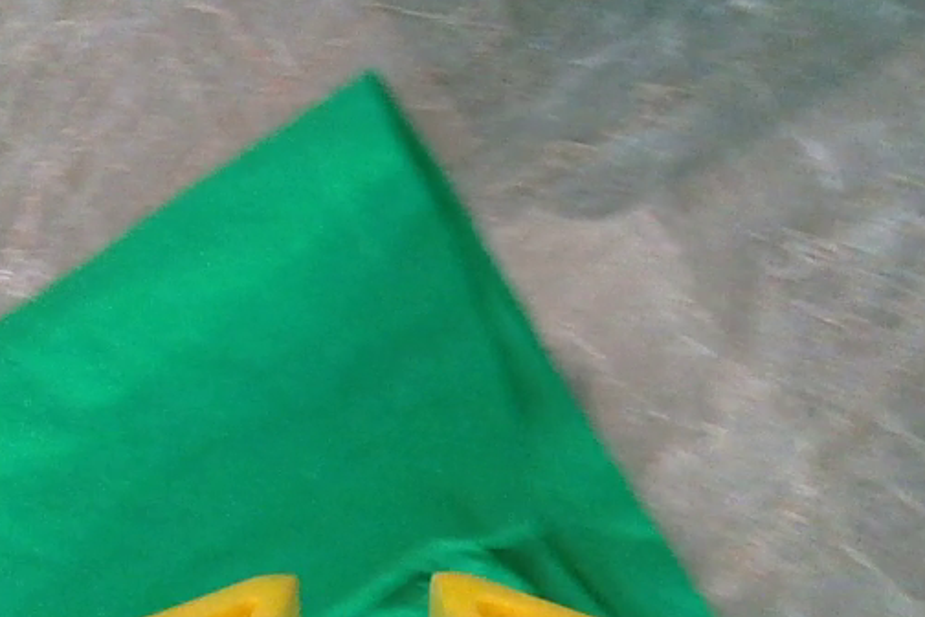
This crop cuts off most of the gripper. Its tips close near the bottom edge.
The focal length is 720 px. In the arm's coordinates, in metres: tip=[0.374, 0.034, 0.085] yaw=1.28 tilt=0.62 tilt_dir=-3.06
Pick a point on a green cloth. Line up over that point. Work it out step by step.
Green cloth: pixel (294, 379)
Going straight down, the gripper lands at: (441, 533)
Offset right in the image ≈ -0.034 m
Offset up in the image ≈ 0.035 m
Image right, in the arm's axes = (cos(yaw), sin(yaw)) = (cos(1.28), sin(1.28)) = (0.287, 0.958)
Image up, in the arm's axes = (-sin(yaw), cos(yaw)) = (-0.958, 0.287)
Move = offset right · image right + offset up · image up = -0.034 · (0.287, 0.958) + 0.035 · (-0.958, 0.287) = (-0.043, -0.023) m
New position = tip + move = (0.374, 0.034) + (-0.043, -0.023) = (0.331, 0.011) m
Distance to move = √((-0.043)² + (-0.023)²) = 0.049 m
Lined up to begin with (within 0.02 m)? 0.049 ≥ 0.02, so no
